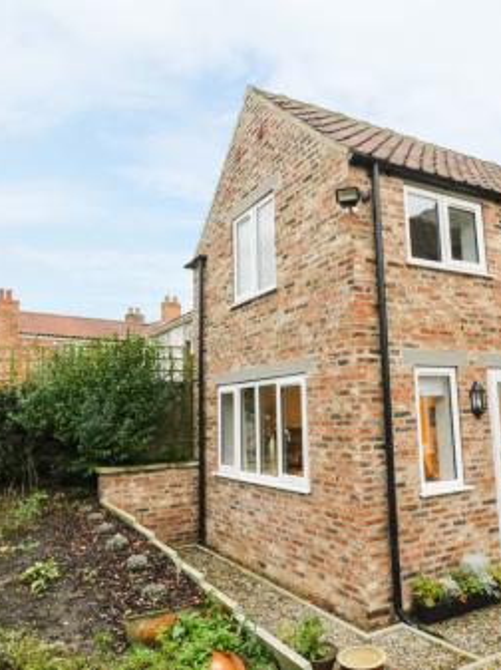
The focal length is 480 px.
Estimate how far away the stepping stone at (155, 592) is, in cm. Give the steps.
Edges: (140, 591), (167, 591)
True size ≈ 32.5 cm
Size in the image = 167 − 140 = 27 px
Distance from the camera = focal length × true size ÷ size in the image = 480 × 32.5 ÷ 27 = 577.8 cm
